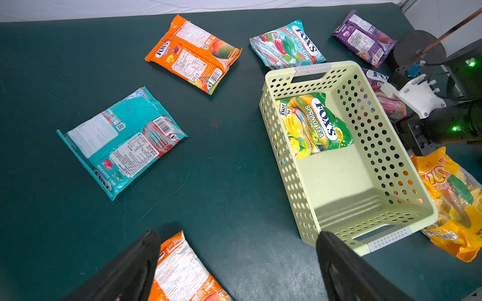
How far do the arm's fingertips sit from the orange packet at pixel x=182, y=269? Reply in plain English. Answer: My estimate: 20.1 cm.
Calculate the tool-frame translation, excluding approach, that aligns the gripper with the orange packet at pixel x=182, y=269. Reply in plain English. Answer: Shift 7.9 cm left and 16.8 cm down.
